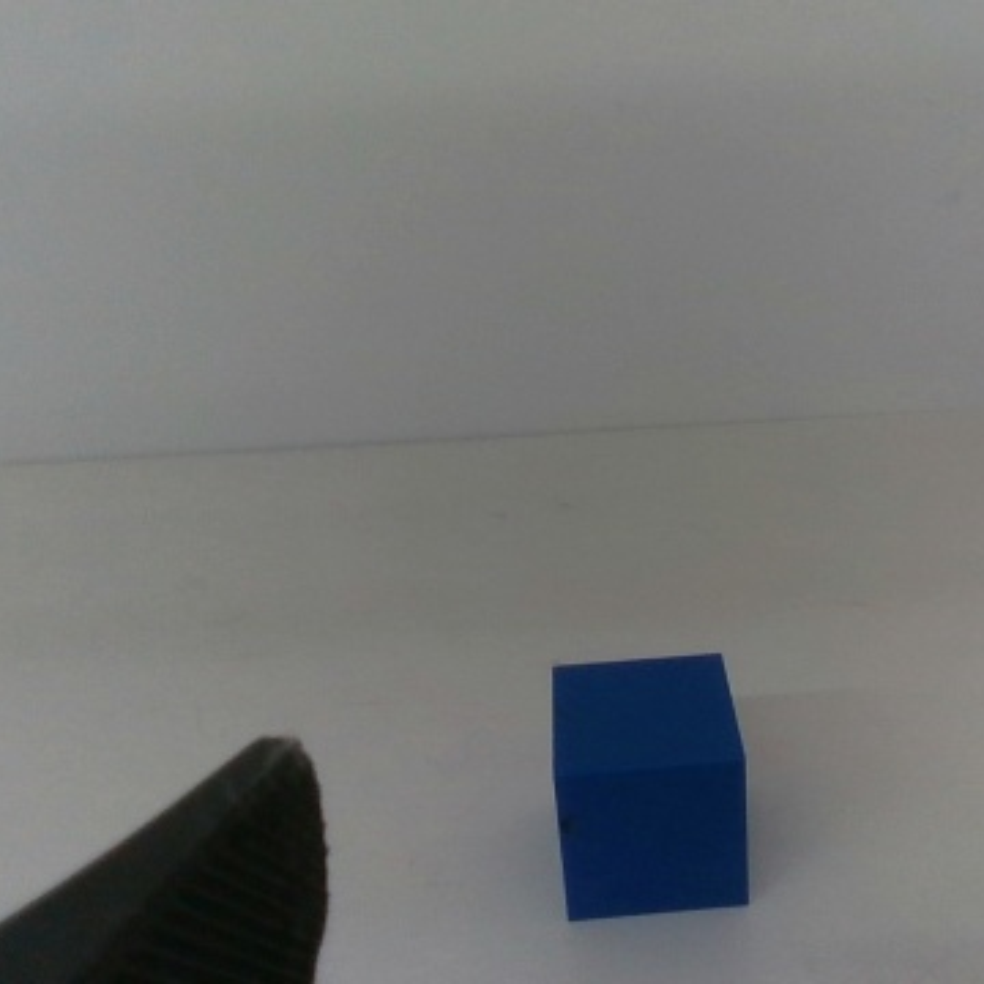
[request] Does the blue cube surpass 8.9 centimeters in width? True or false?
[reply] false
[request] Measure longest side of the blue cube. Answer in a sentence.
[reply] It's 6.9 centimeters long.
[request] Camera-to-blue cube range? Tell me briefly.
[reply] Approximately 31.4 centimeters.
